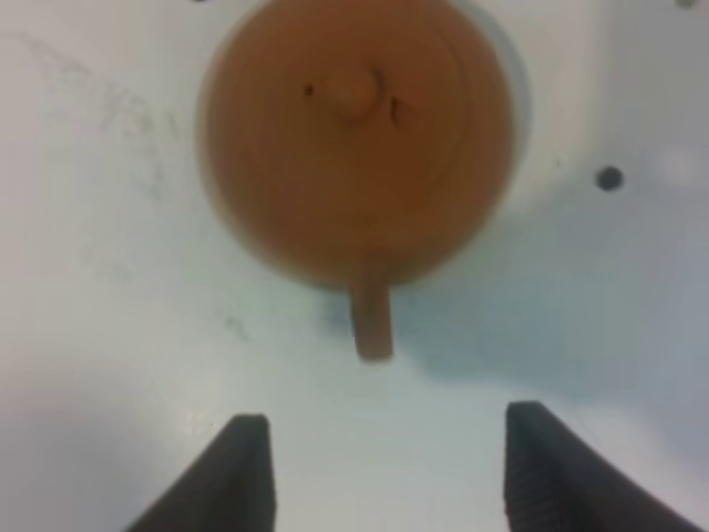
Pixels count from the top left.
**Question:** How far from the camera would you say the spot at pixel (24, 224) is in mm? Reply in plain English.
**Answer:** The depth is 239 mm.

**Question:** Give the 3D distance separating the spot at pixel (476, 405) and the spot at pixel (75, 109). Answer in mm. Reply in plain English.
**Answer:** ~174 mm

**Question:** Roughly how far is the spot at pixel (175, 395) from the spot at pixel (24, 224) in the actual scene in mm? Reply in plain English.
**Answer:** I'd say 80 mm.

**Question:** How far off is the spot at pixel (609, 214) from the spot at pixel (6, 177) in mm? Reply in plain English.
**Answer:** Just about 211 mm.

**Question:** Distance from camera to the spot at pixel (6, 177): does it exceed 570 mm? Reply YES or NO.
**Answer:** NO

